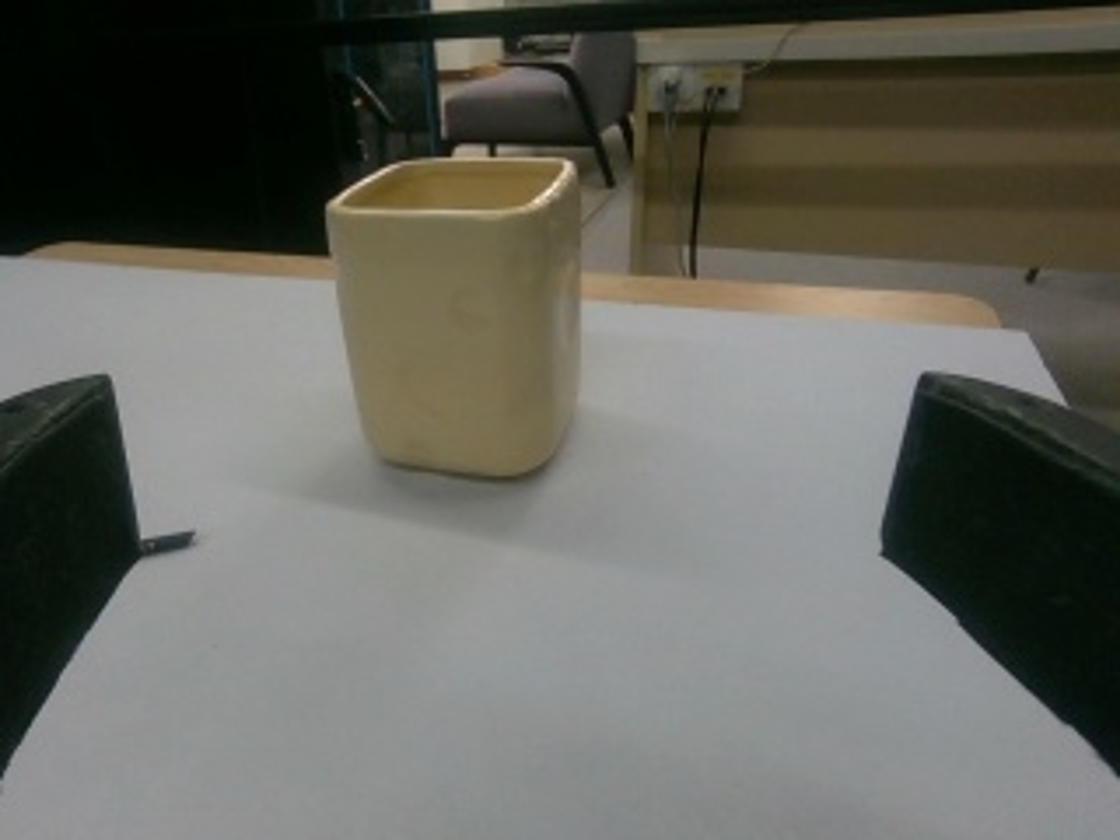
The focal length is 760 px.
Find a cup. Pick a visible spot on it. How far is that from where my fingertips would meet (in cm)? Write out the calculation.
Where the fingertips would meet: at (513, 464), depth: about 11.2 cm
Cup: at (453, 229), depth: about 25.4 cm
Ahead = object depth - fingertip depth = 25.4 - 11.2 = 14.2 cm
Right of the fingertips: about -0.9 cm
Down from the fingertips: about -7.0 cm
Distance = sqrt(ahead^2 + right^2 + down^2) = sqrt(14.2^2 + (-0.9)^2 + (-7.0)^2) = 15.9 cm
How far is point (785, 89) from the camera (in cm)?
139.4
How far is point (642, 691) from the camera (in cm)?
21.0
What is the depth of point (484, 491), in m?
0.30
